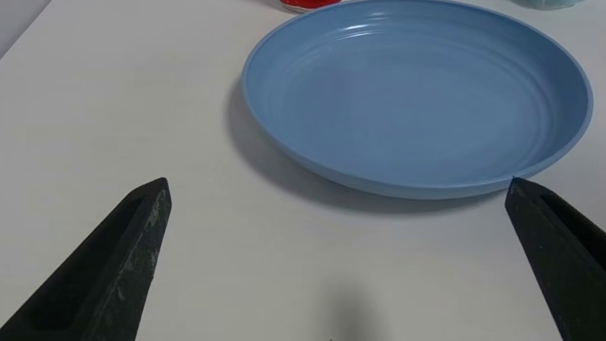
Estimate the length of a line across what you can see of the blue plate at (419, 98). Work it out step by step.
Real size ~ 19.0 cm
Edges: (245, 98), (592, 98)
Apparent size = 592 - 245 = 347 px
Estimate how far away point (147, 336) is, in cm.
19.0
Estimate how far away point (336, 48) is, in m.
0.33
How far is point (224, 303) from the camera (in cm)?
20.0
